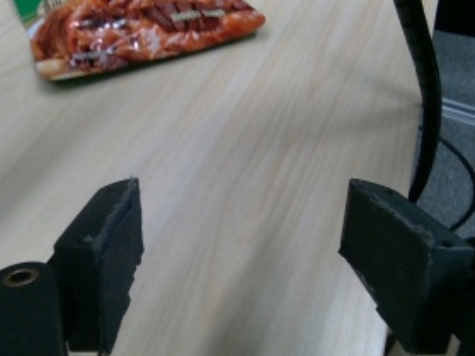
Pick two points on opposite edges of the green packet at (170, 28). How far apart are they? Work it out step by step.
Physical span ≈ 16.7 cm
Opposite edges: (26, 28), (256, 28)
Apparent span = 256 - 26 = 230 px
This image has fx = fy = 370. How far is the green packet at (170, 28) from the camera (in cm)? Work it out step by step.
Depth = focal length * physical span / apparent span = 370 * 16.7 / 230 = 26.9 cm
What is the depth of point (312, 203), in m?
0.19
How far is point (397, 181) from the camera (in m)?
0.20
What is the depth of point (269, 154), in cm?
20.6
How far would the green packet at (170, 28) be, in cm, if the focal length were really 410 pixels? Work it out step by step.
Depth = focal length * physical span / apparent span = 410 * 16.7 / 230 = 29.8 cm
